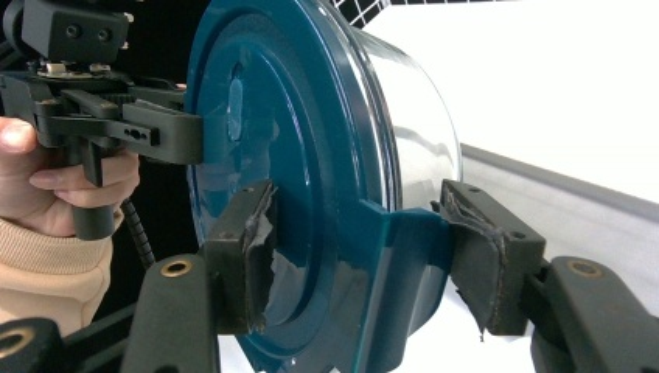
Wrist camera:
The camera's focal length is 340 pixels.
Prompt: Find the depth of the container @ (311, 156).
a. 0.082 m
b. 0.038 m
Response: a. 0.082 m

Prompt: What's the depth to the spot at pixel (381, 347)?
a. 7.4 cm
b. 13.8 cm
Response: a. 7.4 cm

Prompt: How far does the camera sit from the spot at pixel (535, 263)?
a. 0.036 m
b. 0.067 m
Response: b. 0.067 m

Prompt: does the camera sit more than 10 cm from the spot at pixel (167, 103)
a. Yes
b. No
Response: a. Yes

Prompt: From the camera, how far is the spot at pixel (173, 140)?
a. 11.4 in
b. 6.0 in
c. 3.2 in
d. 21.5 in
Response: b. 6.0 in

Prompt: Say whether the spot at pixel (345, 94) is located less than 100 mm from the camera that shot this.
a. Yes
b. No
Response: a. Yes

